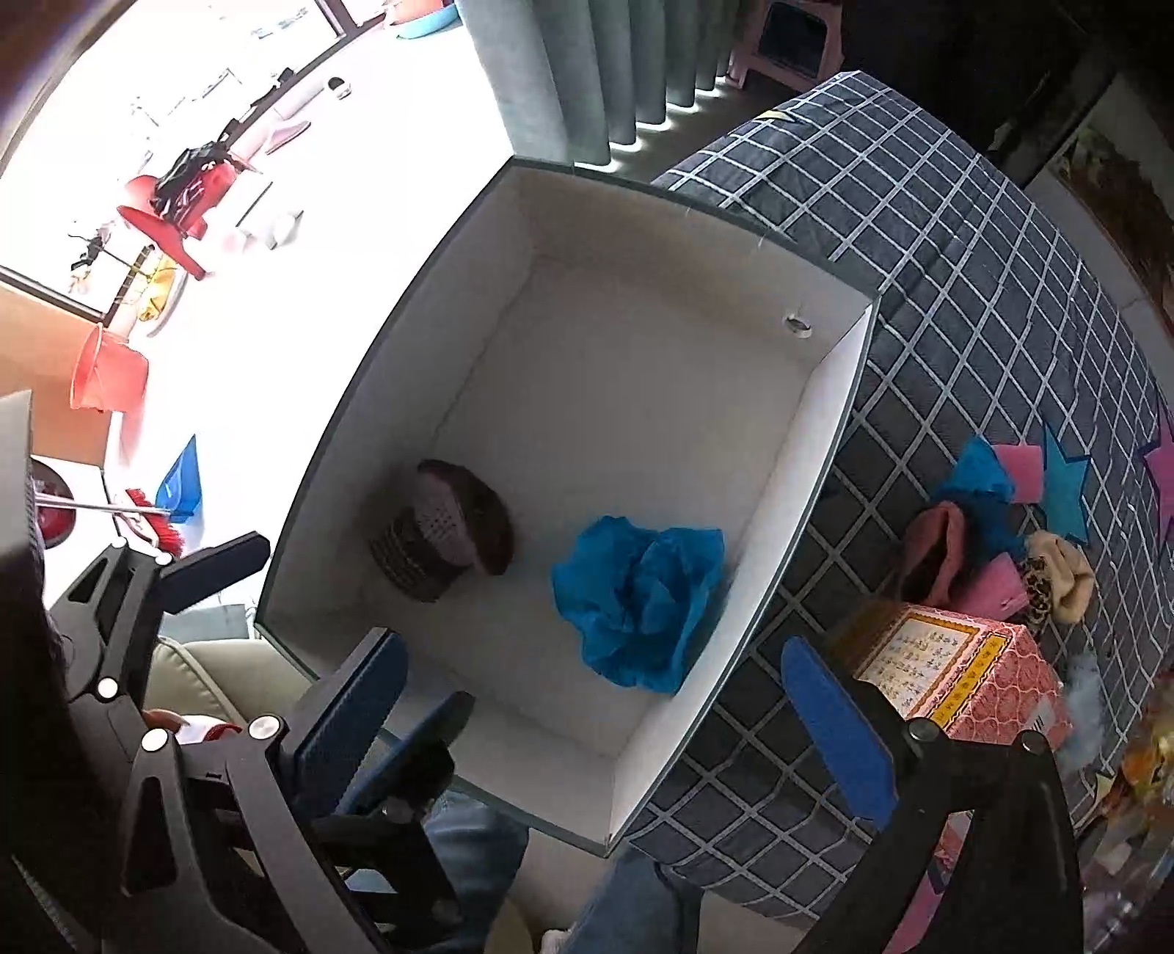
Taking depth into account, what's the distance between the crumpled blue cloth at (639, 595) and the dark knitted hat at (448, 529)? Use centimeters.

It comes to 10.1 cm.

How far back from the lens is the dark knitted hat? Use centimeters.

22.1 cm from the camera.

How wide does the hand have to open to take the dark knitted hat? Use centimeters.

That'd be about 6.7 cm.

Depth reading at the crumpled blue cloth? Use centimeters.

Roughly 22.0 cm from the viewpoint.

